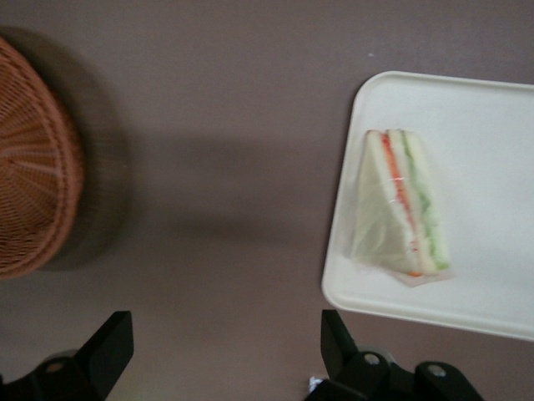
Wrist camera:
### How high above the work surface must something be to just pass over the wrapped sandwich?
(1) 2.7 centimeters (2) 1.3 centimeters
(1)

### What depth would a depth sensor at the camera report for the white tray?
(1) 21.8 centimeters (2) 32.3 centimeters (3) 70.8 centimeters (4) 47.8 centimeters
(2)

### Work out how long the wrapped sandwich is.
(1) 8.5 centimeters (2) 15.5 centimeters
(2)

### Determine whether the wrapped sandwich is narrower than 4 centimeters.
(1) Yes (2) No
(2)

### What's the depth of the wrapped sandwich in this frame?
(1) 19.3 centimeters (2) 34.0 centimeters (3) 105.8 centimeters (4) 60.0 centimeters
(2)

